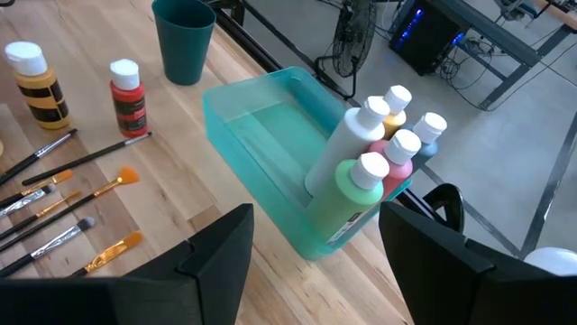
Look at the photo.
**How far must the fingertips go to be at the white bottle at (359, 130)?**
216mm

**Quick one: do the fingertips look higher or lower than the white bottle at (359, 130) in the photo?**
lower

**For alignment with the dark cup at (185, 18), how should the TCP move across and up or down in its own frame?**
173mm left, 104mm up

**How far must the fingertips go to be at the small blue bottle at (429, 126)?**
248mm

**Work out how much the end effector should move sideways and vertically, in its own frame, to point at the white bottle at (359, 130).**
58mm right, 22mm down

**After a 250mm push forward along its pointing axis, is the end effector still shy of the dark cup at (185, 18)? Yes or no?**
yes

